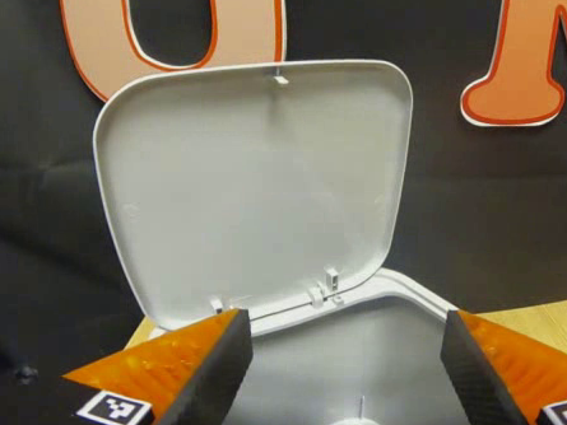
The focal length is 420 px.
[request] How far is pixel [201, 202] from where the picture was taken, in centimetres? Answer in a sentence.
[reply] I'd say 24.8 centimeters.
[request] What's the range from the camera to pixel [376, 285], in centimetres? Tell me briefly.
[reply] Around 33.8 centimeters.
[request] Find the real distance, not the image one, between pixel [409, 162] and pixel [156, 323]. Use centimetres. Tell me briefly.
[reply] Around 31.9 centimeters.
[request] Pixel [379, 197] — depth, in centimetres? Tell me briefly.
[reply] Roughly 31.5 centimeters.
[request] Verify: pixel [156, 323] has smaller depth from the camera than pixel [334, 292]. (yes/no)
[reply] yes
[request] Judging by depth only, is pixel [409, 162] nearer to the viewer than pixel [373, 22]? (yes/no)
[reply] no
